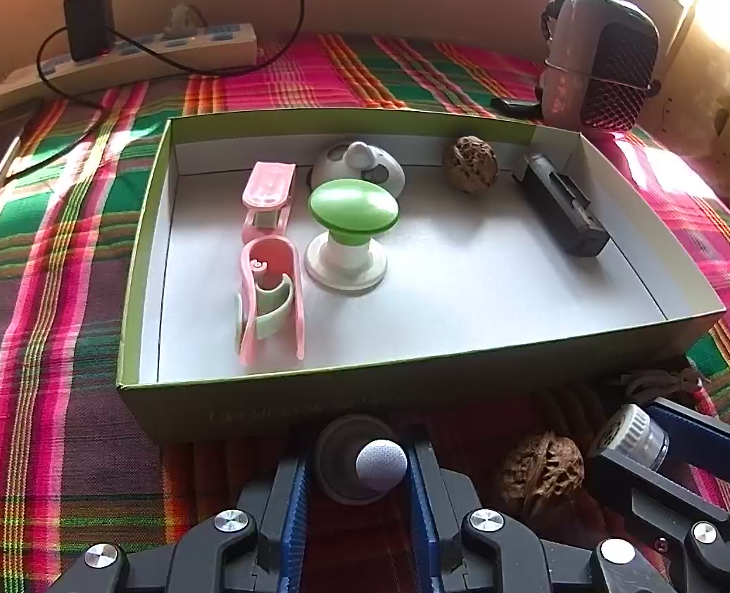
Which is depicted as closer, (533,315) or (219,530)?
(219,530)

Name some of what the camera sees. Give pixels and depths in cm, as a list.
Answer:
- green-topped white knob (353,209): 15.1 cm
- green-rimmed box (145,244): 13.2 cm

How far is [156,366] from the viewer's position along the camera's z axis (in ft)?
0.42

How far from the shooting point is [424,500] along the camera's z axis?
0.08 meters

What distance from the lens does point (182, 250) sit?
0.17 m

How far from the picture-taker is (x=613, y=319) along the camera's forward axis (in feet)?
0.60

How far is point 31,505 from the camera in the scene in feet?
0.31

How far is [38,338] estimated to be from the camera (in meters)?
0.13

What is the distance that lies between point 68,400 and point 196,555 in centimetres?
9.3

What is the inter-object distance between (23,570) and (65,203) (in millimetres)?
178

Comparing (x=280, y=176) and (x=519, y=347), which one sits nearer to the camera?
(x=519, y=347)

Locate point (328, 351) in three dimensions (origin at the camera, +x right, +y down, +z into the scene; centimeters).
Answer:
(-1.3, 1.9, 14.8)

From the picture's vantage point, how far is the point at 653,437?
113 millimetres

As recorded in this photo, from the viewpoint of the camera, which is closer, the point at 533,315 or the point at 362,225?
the point at 362,225

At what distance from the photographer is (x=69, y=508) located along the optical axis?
0.10 m

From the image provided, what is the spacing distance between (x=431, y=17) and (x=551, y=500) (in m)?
0.53

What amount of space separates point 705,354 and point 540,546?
0.19m

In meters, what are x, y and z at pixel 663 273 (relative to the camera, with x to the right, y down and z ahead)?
(0.157, -0.015, 0.189)
